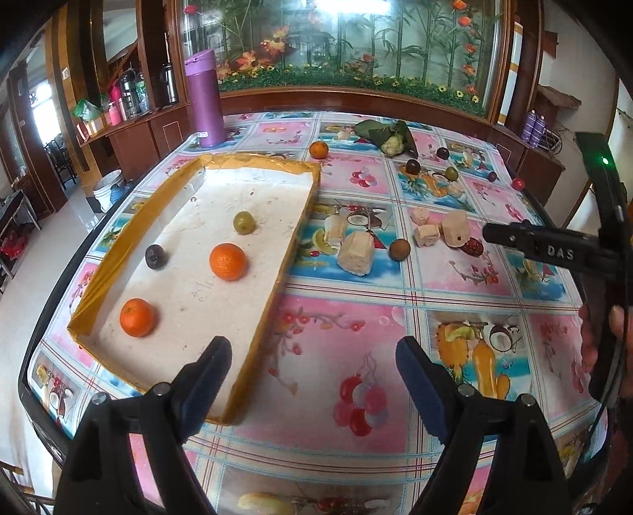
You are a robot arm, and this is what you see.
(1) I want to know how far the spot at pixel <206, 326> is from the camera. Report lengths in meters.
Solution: 0.193
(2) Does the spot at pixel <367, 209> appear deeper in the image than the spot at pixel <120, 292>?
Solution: yes
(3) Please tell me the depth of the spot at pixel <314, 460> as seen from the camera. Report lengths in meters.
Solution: 0.128
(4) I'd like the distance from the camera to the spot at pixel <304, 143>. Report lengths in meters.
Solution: 0.426
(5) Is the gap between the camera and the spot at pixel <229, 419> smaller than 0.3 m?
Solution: yes
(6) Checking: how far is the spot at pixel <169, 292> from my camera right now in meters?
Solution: 0.213
